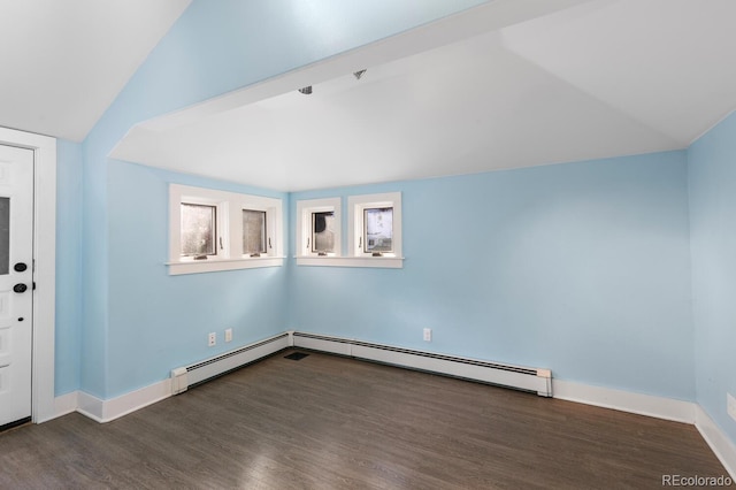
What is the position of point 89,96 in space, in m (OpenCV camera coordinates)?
(-1.96, -1.05, 2.30)

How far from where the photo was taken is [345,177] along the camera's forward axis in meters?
3.56

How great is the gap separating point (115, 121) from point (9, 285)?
55.6 inches

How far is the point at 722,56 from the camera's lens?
1.44 m

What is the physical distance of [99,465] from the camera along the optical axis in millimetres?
1978

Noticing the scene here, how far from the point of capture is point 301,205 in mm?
4219

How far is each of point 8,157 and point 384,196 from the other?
3041mm

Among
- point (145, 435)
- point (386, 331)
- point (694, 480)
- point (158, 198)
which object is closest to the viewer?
point (694, 480)

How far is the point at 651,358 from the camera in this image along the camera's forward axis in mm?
2498

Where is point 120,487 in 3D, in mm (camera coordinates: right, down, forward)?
(-1361, 1330, 1798)

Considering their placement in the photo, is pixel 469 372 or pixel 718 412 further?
pixel 469 372

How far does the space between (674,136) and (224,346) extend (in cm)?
422

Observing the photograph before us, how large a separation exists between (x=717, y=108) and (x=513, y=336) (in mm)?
2066

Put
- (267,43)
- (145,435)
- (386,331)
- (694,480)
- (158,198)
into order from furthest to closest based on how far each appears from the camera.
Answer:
(386,331), (158,198), (145,435), (694,480), (267,43)

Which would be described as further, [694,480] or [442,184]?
[442,184]

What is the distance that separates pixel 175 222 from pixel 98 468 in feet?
6.09

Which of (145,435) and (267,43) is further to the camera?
(145,435)

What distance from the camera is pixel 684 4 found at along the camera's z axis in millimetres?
1244

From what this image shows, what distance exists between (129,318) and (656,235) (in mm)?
4185

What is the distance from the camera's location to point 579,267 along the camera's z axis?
2.74 metres

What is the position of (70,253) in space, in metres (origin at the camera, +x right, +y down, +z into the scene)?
(-2.39, 0.07, 2.63)

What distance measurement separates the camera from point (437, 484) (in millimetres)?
1790

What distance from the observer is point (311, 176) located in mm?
3629
